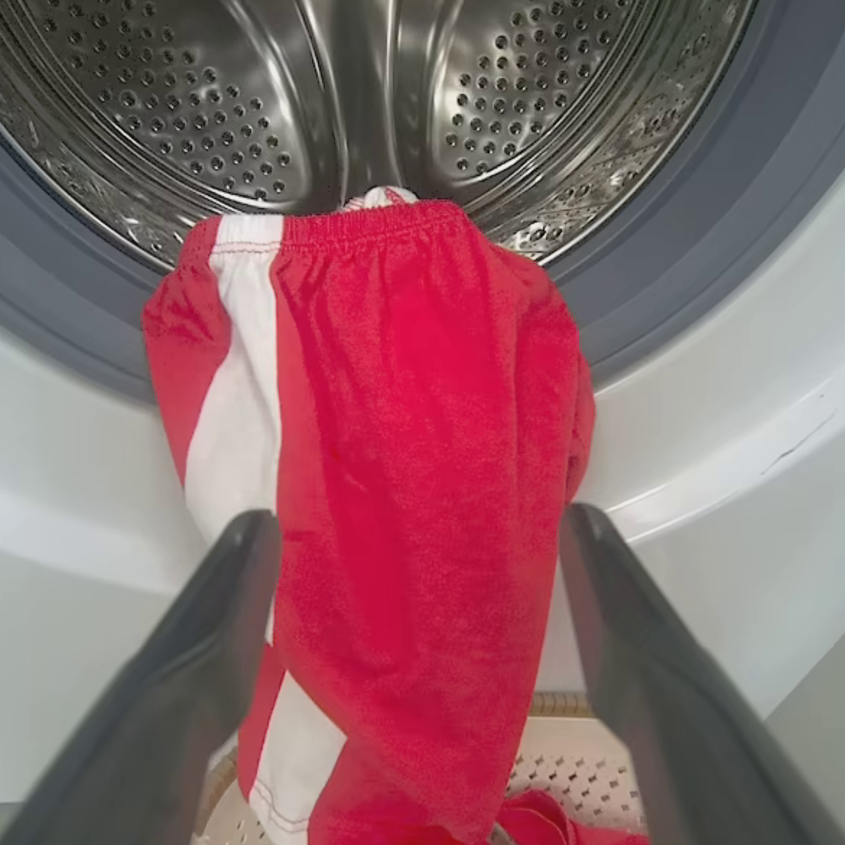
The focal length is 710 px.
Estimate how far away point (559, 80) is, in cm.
51.0
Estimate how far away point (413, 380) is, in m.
0.238
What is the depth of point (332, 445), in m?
0.237
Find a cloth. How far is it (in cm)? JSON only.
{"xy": [369, 367], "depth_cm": 23.8}
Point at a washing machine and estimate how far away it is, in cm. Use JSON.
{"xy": [844, 133], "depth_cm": 22.3}
